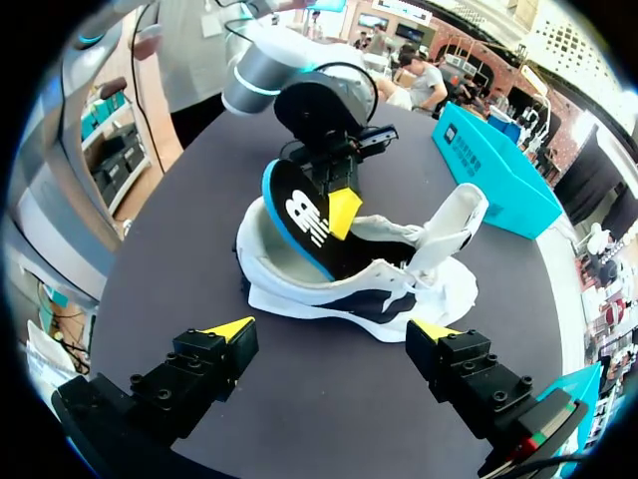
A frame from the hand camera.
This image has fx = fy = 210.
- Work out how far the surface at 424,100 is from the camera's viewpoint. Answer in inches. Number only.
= 53.6
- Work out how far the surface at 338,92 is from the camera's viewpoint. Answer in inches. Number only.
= 6.2
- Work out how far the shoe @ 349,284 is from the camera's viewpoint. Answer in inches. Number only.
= 6.1
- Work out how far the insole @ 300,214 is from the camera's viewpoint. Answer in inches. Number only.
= 5.5
